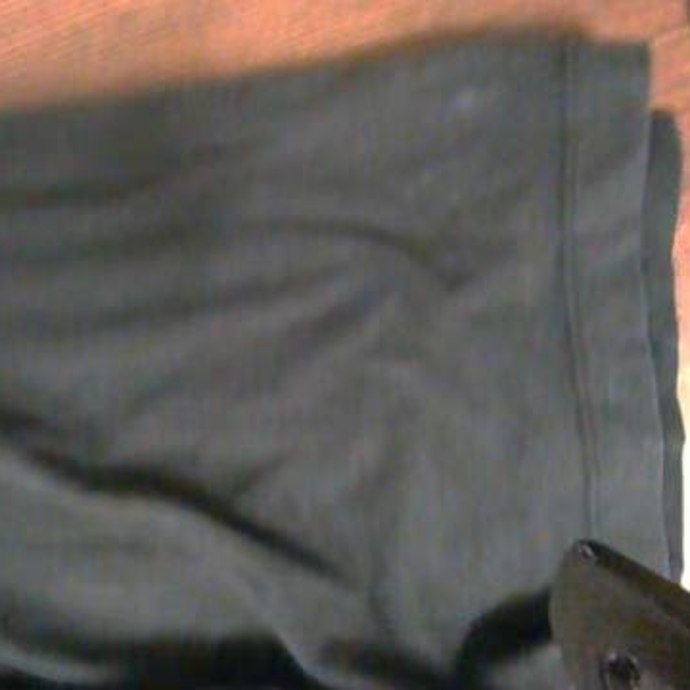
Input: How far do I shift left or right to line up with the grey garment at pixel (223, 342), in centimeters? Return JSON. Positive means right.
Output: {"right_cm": -1.7}
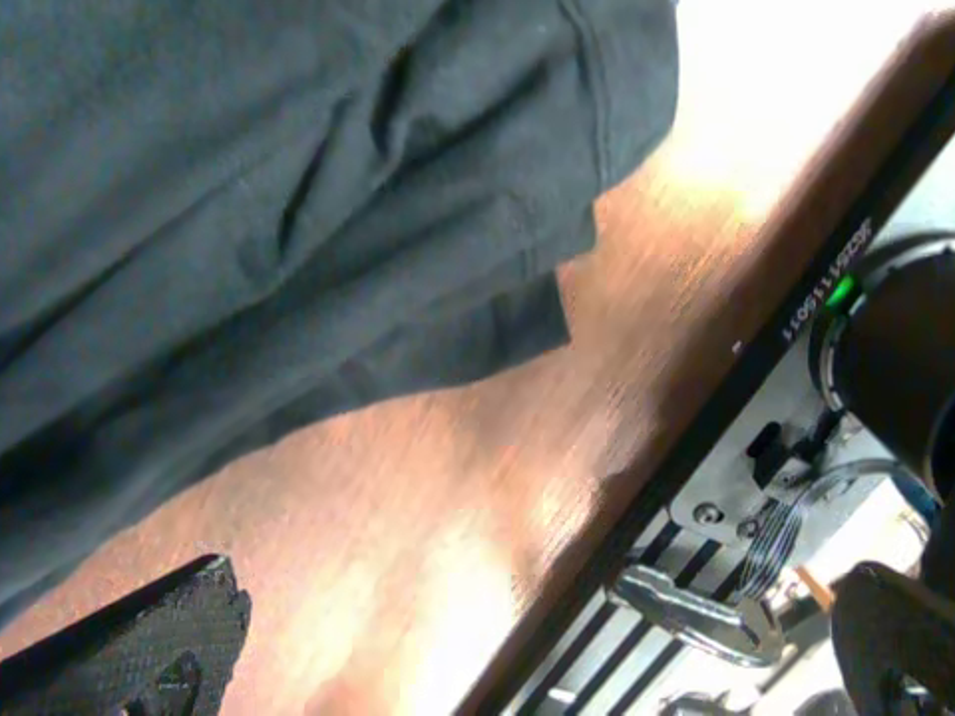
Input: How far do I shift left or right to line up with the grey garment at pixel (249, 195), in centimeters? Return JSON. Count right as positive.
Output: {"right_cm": -8.6}
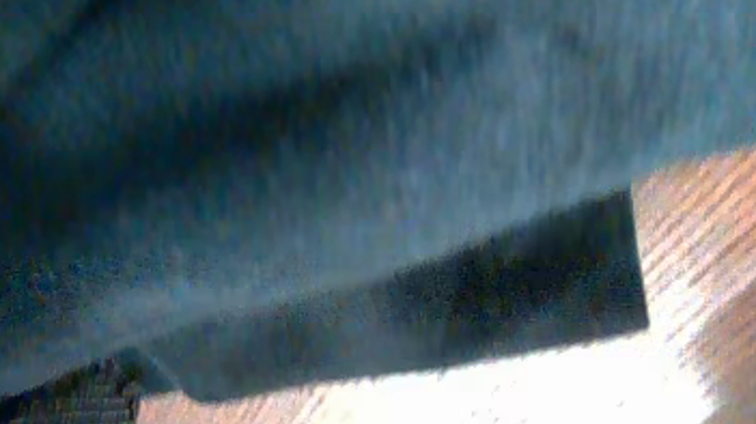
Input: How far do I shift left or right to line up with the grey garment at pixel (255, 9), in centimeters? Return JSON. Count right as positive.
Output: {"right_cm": -2.3}
